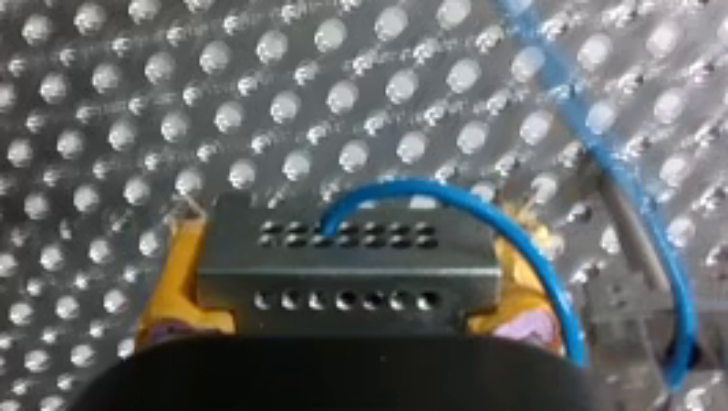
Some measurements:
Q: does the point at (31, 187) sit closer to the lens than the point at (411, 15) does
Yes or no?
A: No.
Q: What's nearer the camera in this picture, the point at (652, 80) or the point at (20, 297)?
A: point at (652, 80)
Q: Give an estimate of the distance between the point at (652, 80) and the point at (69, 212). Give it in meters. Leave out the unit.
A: 0.20
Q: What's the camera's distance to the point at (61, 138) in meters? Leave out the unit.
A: 0.29
